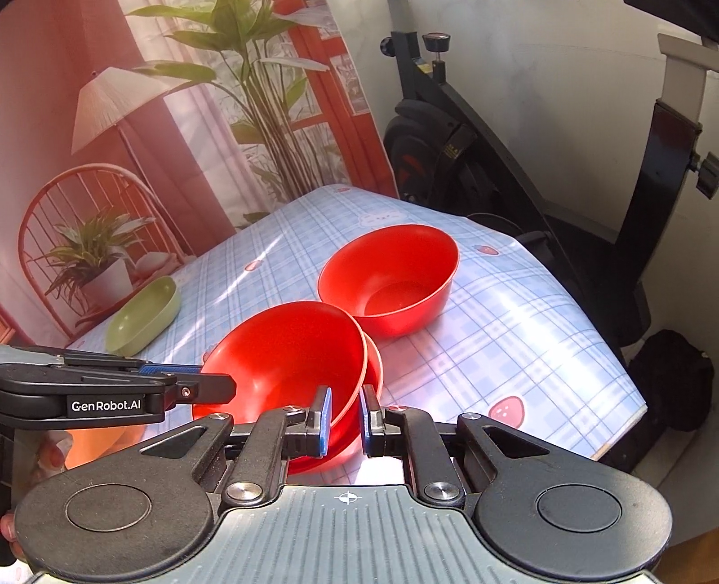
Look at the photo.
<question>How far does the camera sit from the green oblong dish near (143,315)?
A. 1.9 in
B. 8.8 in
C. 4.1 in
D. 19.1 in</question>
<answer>D. 19.1 in</answer>
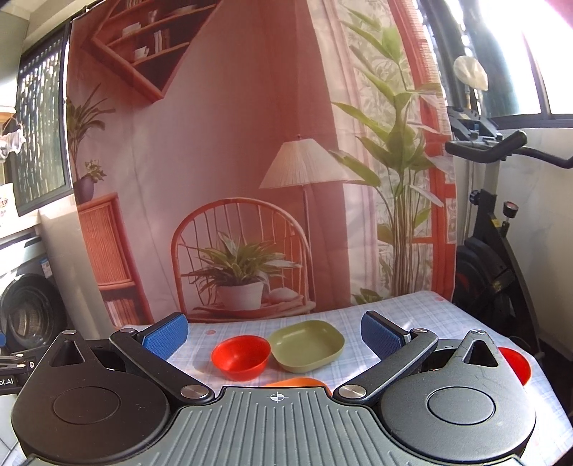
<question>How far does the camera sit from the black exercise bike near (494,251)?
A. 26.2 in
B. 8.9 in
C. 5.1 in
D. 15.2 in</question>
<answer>A. 26.2 in</answer>
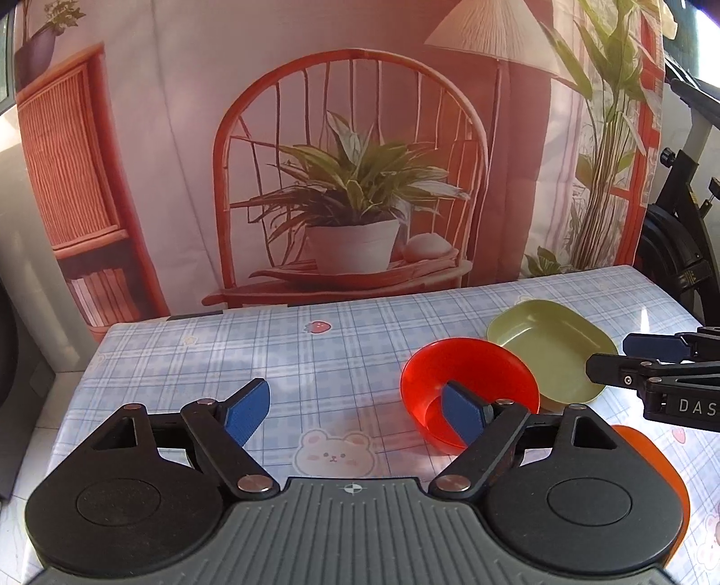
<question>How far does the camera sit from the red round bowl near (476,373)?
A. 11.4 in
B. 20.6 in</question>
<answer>A. 11.4 in</answer>
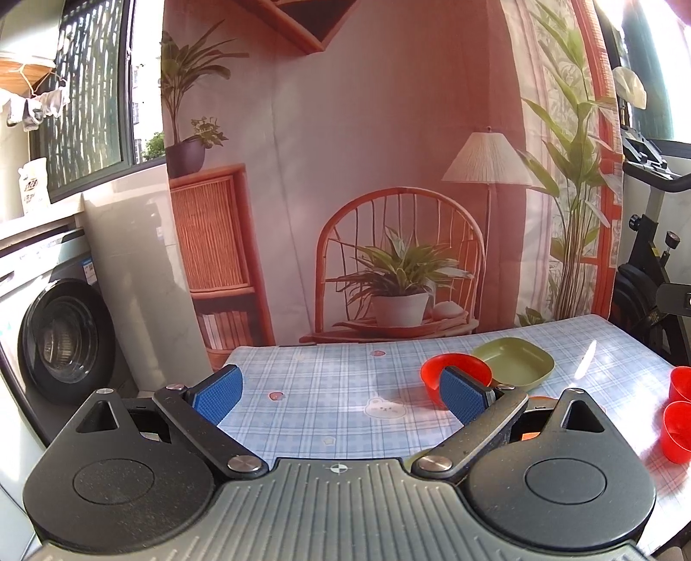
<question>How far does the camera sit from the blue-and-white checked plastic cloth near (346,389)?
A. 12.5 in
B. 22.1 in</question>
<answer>B. 22.1 in</answer>
